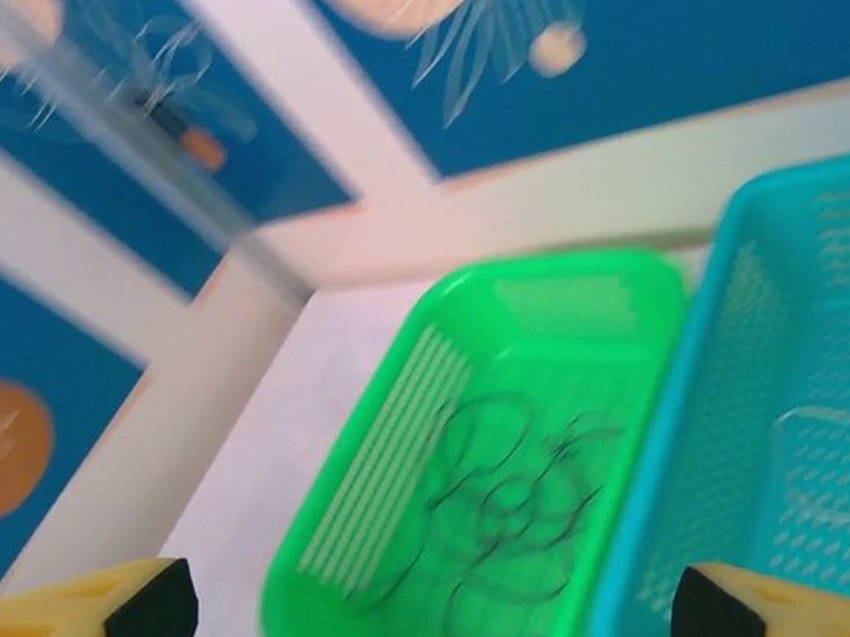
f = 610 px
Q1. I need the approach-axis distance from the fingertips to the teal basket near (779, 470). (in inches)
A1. 10

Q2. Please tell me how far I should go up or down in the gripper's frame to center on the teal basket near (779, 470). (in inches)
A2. down 6

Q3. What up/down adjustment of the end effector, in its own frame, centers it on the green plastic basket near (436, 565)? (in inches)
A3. down 12

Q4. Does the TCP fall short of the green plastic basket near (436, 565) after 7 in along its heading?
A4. Yep.

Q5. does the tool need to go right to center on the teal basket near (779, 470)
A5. Yep.

